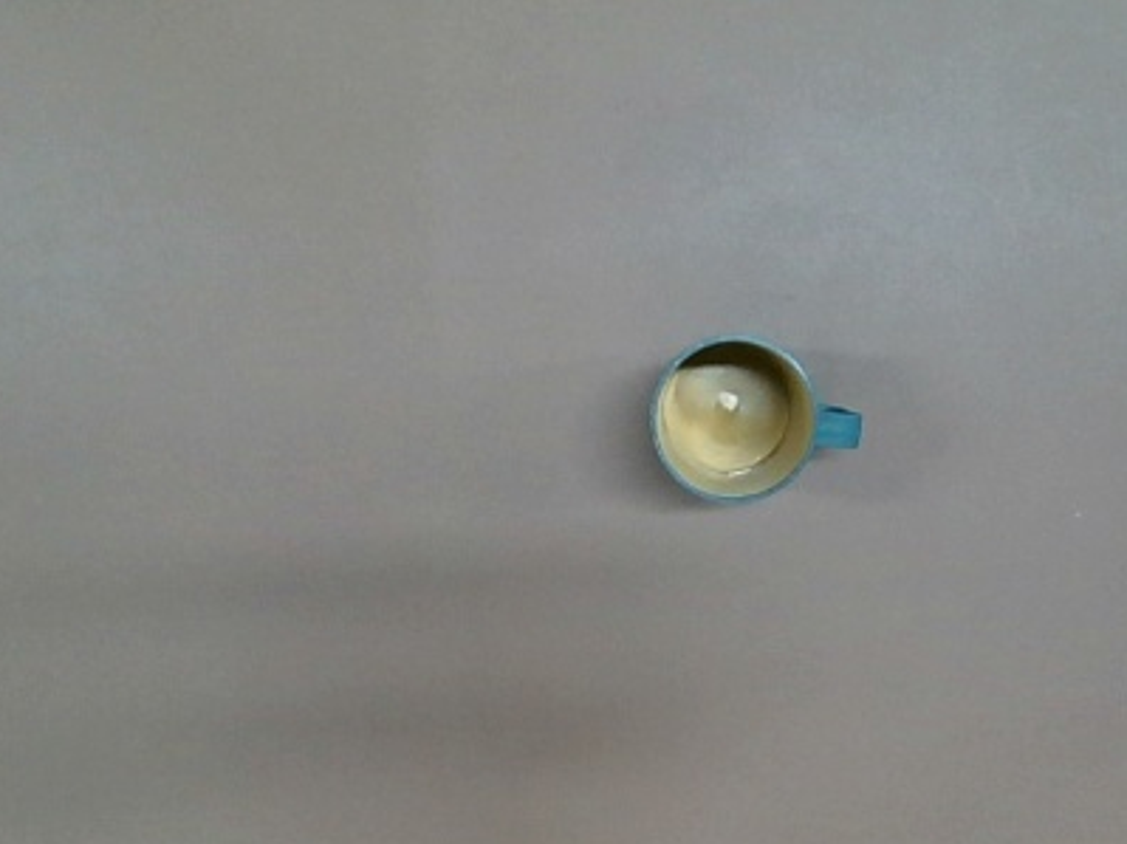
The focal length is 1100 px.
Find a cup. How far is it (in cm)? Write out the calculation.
Position in the image: (744, 422)
Opposite edges: (663, 459), (806, 379)
Size in the image = sqrt((806 - 663)^2 + (459 - 379)^2) = 164 px
Physical size ≈ 8.9 cm
Distance = focal length * physical size / size in the image = 1100 * 8.9 / 164 = 59.7 cm
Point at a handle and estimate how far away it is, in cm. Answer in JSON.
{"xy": [837, 427], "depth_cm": 60.1}
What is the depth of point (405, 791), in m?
0.68
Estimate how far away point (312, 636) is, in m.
0.66
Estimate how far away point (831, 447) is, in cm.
62.3
